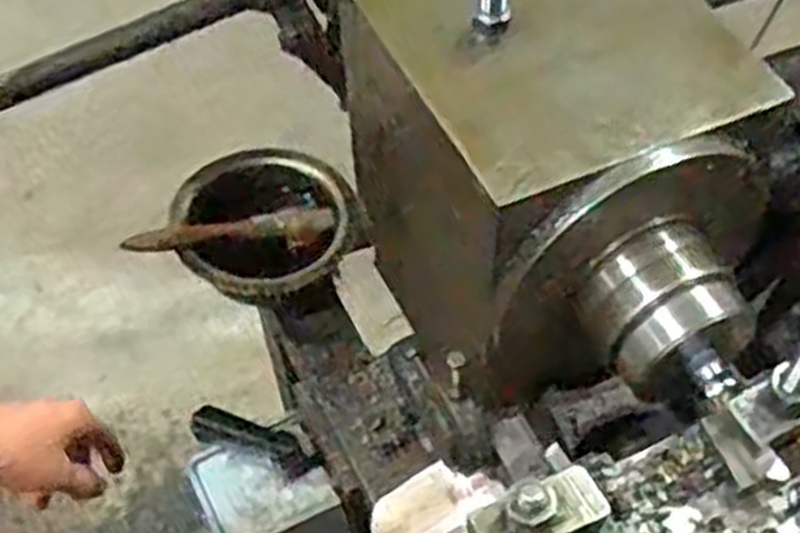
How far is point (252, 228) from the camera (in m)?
0.703
